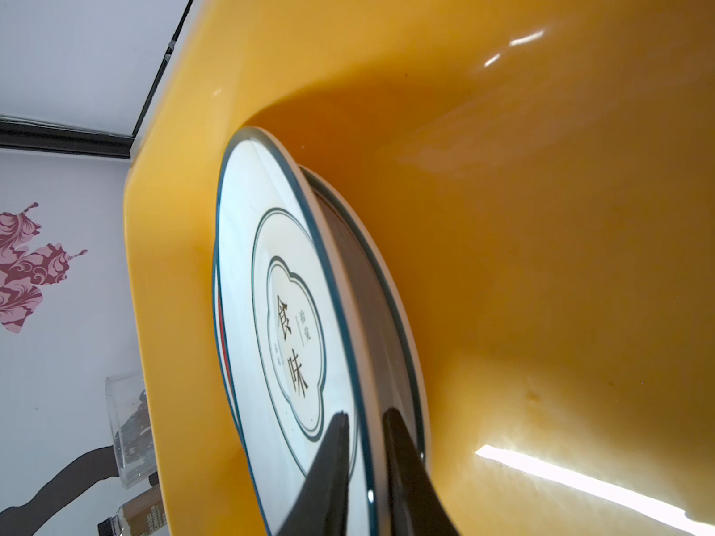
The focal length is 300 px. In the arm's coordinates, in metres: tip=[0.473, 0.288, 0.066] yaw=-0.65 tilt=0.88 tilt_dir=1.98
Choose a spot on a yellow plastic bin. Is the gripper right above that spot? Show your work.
Yellow plastic bin: pixel (551, 232)
Going straight down, the gripper lands at: (436, 379)
Offset right in the image ≈ 0.040 m
Offset up in the image ≈ 0.057 m
Image right, in the arm's axes = (cos(yaw), sin(yaw)) = (cos(-0.65), sin(-0.65)) = (0.796, -0.605)
Image up, in the arm's axes = (-sin(yaw), cos(yaw)) = (0.605, 0.796)
Move = offset right * image right + offset up * image up = 0.040 * (0.796, -0.605) + 0.057 * (0.605, 0.796) = (0.066, 0.021) m
Target = tip + move = (0.473, 0.288) + (0.066, 0.021) = (0.539, 0.309) m
Distance to move = sqrt(0.066^2 + 0.021^2) = 0.069 m
Lined up (within 0.02 m)? 0.069 >= 0.02, so no
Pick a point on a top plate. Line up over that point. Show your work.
Top plate: pixel (281, 325)
Going straight down, the gripper lands at: (436, 379)
Offset right in the image ≈ -0.073 m
Offset up in the image ≈ 0.011 m
Image right, in the arm's axes = (cos(yaw), sin(yaw)) = (cos(-0.65), sin(-0.65)) = (0.796, -0.605)
Image up, in the arm's axes = (-sin(yaw), cos(yaw)) = (0.605, 0.796)
Move = offset right * image right + offset up * image up = -0.073 * (0.796, -0.605) + 0.011 * (0.605, 0.796) = (-0.051, 0.053) m
Target = tip + move = (0.473, 0.288) + (-0.051, 0.053) = (0.422, 0.341) m
Distance to move = sqrt((-0.051)^2 + 0.053^2) = 0.074 m
Lined up already (within 0.02 m)? 0.074 >= 0.02, so no
